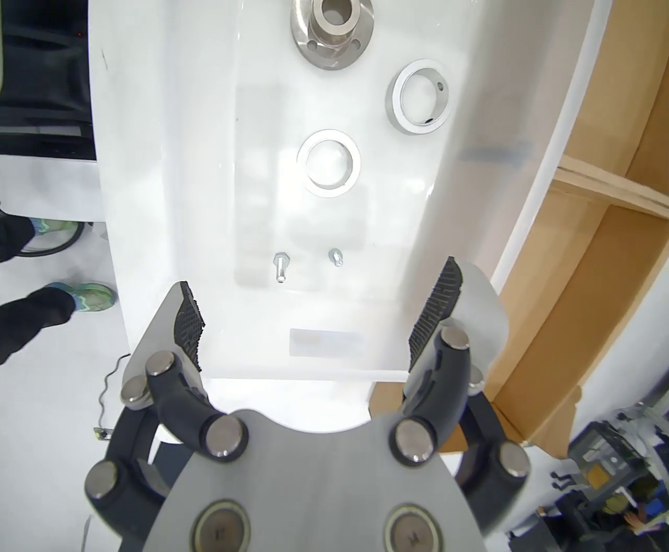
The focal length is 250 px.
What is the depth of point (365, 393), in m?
0.331
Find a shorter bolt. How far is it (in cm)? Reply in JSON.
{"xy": [335, 257], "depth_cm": 22.5}
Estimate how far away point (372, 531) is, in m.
0.045
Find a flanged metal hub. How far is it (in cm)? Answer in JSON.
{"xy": [333, 31], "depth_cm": 15.1}
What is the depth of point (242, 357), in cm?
17.3
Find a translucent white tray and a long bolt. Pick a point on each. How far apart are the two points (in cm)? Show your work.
Translucent white tray: at (208, 208), depth ≈ 21.0 cm
Long bolt: at (280, 266), depth ≈ 22.6 cm
Gap across the image ≈ 7.4 cm
Depth gap = 22.6 − 21.0 = 1.6 cm
Straight-line distance = √(gap across the image² + depth gap²) = √(7.4² + 1.6²) = 7.6 cm
